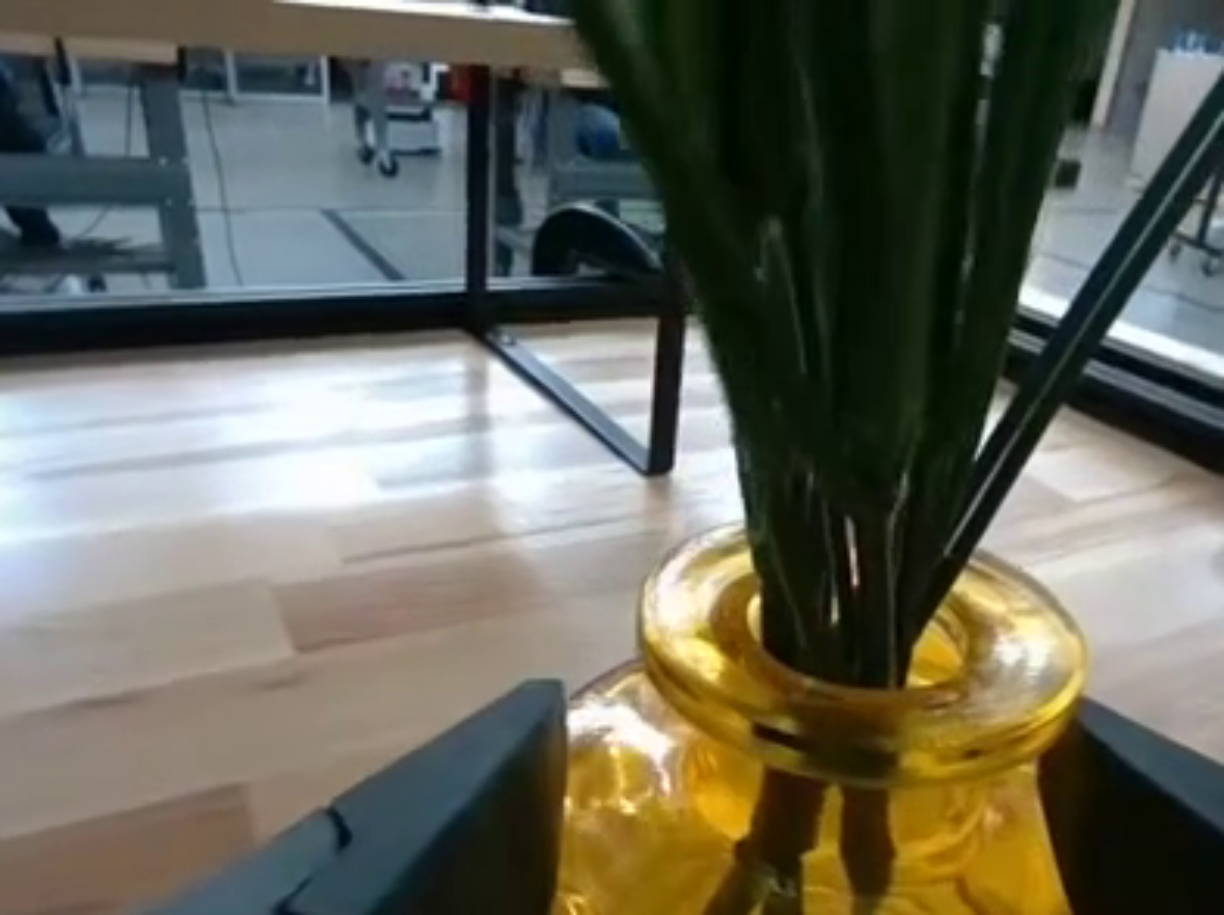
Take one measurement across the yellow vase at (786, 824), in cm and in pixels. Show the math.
True size ≈ 4.6 cm
Edges: (568, 824), (1041, 824)
Apparent size = 1041 − 568 = 473 px
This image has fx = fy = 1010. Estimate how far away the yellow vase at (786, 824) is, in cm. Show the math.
Depth = focal length × true size / apparent size = 1010 × 4.6 / 473 = 9.8 cm
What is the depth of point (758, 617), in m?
0.099
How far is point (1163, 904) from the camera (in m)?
0.082
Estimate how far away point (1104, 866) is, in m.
0.092
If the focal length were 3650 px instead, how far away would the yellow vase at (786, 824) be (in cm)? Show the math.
Depth = focal length × true size / apparent size = 3650 × 4.6 / 473 = 35.5 cm
